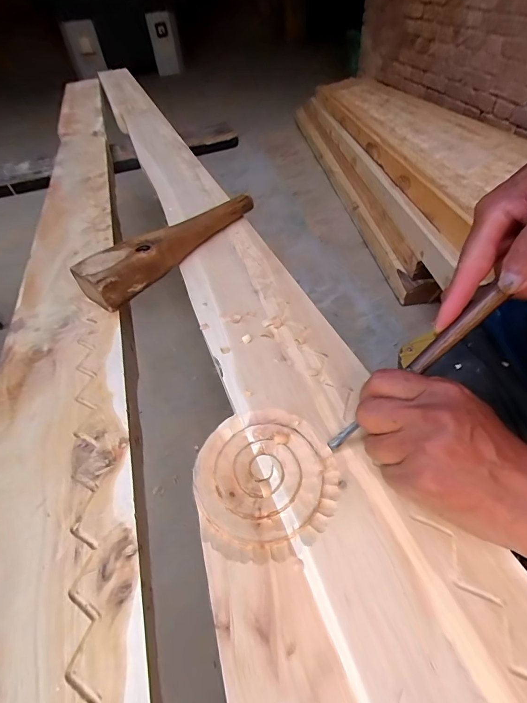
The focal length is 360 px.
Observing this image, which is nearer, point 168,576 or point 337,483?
point 337,483

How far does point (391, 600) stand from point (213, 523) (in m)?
0.129

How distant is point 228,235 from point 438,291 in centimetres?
97.1

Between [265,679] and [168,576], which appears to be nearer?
[265,679]

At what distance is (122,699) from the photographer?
0.657ft

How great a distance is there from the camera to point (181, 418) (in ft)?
3.416

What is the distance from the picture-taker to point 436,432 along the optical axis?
225 mm

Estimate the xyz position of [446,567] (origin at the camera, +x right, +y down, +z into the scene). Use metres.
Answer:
(0.120, 0.141, 0.230)

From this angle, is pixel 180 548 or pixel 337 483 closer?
pixel 337 483

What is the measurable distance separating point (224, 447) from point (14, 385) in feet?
0.770

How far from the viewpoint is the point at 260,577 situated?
0.236 m

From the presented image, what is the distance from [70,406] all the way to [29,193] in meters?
0.849

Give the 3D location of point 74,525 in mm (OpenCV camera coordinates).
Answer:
(-140, 129, 270)

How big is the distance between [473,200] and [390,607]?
116.9cm

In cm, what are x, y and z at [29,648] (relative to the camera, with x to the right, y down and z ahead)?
(-14.3, 18.1, 22.1)

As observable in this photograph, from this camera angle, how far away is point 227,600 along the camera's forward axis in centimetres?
23.1

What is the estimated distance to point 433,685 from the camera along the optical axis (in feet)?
0.629

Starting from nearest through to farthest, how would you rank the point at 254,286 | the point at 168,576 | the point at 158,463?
the point at 254,286
the point at 168,576
the point at 158,463

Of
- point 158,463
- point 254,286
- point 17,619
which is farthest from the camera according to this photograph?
point 158,463

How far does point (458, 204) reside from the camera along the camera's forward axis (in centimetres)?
106.5

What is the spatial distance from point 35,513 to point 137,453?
0.280 ft

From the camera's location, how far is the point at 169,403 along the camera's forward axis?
1.066m

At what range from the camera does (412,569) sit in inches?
9.10
